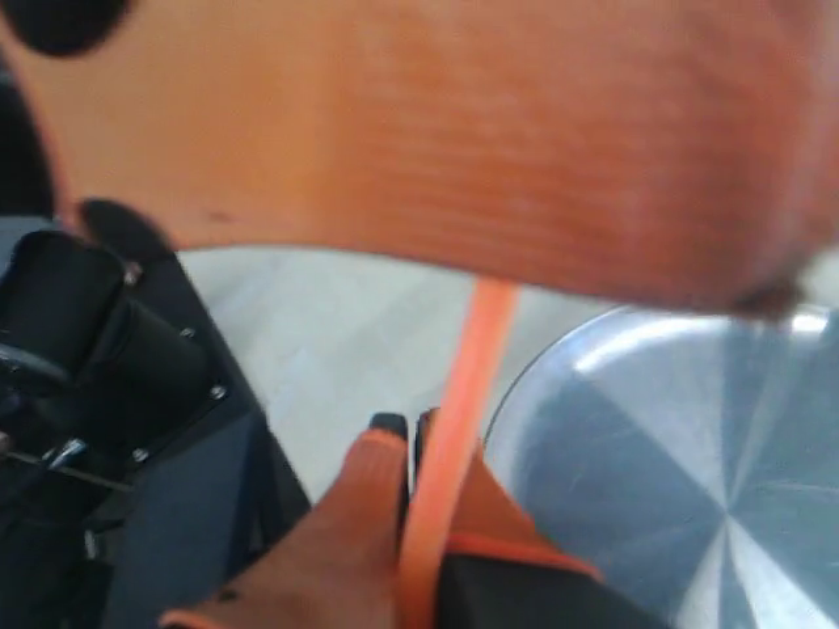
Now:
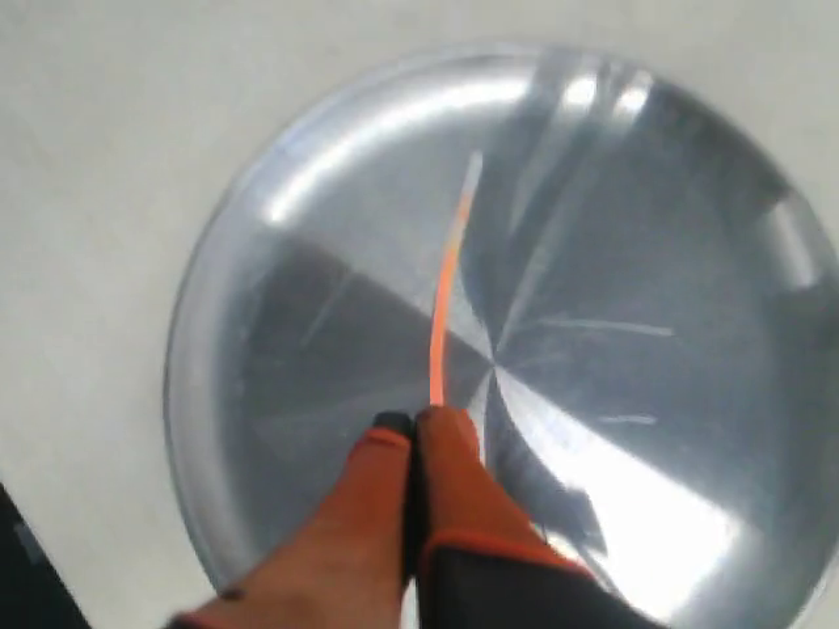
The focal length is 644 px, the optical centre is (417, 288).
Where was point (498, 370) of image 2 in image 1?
[731, 521]
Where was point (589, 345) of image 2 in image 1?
[806, 505]
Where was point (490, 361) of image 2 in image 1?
[725, 512]
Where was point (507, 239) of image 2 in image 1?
[729, 419]
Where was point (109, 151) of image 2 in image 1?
[431, 351]
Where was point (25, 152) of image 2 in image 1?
[377, 351]
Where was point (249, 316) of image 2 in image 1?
[530, 466]
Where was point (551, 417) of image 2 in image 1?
[777, 562]
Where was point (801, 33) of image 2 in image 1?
out of view
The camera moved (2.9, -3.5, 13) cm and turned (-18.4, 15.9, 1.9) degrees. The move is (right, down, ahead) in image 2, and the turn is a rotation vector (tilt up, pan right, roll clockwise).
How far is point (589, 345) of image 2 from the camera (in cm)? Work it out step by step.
Match in image 1: (806, 505)
Lens distortion: small
Corrected for the turn = (806, 505) rotated by (18.4, -15.9, -1.9) degrees = (582, 270)
Shift in y = 270 - 345 = -75 px
Pixels from centre = 270 - 288 = -18 px
Depth = (focal length * move down - pixels from centre * move ahead) / shift = (644 * (-3.5) - (-18) * 13) / (-75) = (-2254 - (-234)) / (-75) = -2020 / (-75) = 26.9 cm
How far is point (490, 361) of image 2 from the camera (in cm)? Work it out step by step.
Match in image 1: (725, 512)
Lens distortion: small
Corrected for the turn = (725, 512) rotated by (18.4, -15.9, -1.9) degrees = (519, 280)
Shift in y = 280 - 361 = -81 px
Pixels from centre = 280 - 288 = -8 px
Depth = (focal length * move down - pixels from centre * move ahead) / shift = (644 * (-3.5) - (-8) * 13) / (-81) = (-2254 - (-104)) / (-81) = -2150 / (-81) = 26.5 cm
